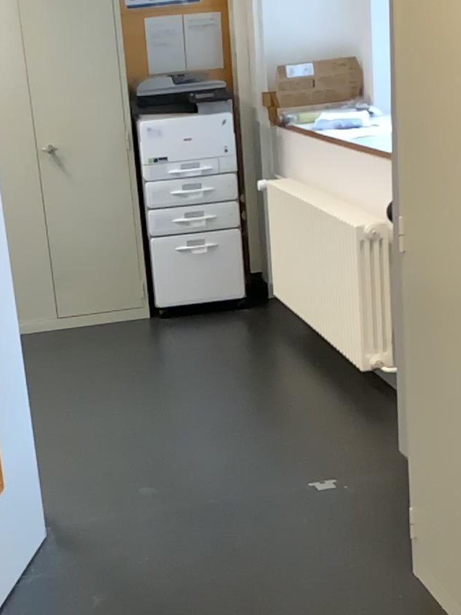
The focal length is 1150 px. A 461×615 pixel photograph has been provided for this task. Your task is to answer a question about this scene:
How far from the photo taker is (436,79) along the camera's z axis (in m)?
2.65

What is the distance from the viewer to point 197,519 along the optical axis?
365cm

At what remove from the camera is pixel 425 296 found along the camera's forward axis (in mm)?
2902

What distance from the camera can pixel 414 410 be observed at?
3083mm

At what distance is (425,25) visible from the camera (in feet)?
8.67

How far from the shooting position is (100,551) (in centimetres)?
346

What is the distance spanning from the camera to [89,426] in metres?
4.56

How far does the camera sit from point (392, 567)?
10.6 ft
